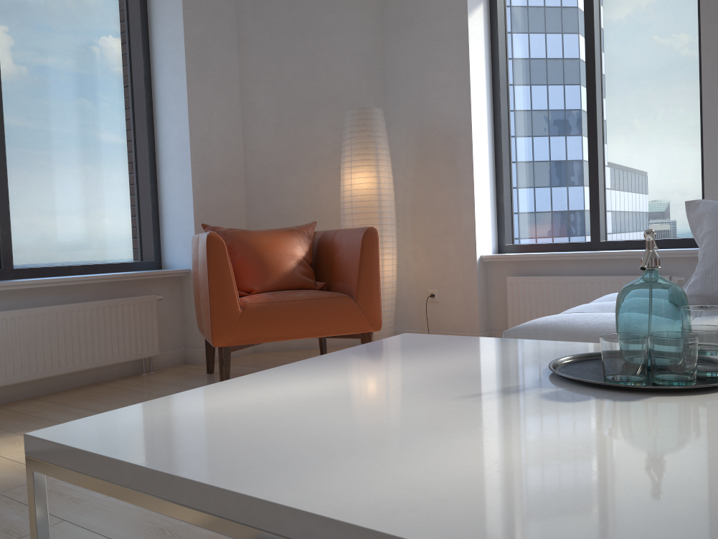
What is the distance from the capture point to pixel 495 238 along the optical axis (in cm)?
433

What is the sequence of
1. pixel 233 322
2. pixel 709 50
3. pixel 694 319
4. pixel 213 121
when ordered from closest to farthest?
pixel 694 319 < pixel 233 322 < pixel 709 50 < pixel 213 121

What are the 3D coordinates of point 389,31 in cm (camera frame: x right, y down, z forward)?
(21, -163, 438)

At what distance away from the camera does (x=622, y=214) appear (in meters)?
4.00

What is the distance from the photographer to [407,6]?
169 inches

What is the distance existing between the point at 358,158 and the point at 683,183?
1.95 m

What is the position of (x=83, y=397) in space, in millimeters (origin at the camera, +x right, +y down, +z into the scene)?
(-1379, 643, 3178)

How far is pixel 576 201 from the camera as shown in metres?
4.16

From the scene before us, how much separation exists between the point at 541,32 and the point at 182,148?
8.10 ft

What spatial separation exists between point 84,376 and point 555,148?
322 cm

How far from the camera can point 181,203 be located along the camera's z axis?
157 inches

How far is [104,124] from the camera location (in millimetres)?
3962

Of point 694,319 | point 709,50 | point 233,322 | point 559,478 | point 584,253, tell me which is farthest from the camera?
point 584,253

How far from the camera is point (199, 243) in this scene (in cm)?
315

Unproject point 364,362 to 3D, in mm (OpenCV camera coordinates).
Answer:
(11, 204, 1403)

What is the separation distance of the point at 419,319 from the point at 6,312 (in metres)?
2.49

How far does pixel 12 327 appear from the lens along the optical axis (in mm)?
3081

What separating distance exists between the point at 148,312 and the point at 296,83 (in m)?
1.82

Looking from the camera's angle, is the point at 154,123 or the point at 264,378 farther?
the point at 154,123

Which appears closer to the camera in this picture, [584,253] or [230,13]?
[584,253]

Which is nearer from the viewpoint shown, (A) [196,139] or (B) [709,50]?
(B) [709,50]

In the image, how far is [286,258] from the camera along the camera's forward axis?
3390 millimetres

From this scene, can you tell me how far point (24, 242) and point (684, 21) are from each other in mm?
4005
